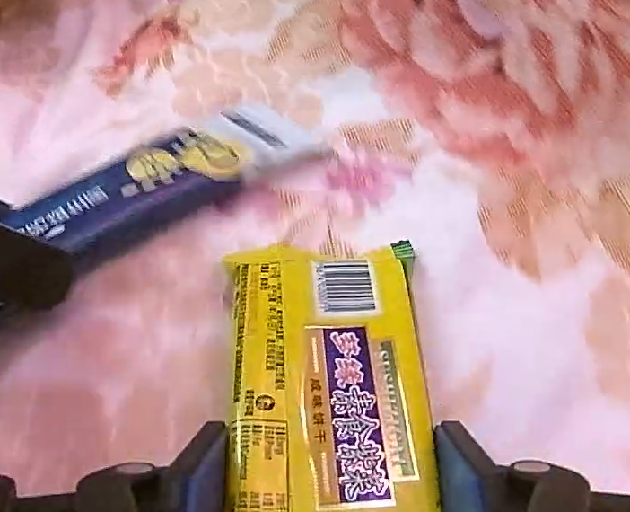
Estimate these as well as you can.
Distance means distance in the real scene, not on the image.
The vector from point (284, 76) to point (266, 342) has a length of 6.0 in.
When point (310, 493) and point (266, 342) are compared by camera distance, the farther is point (266, 342).
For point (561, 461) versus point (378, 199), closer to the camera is point (561, 461).
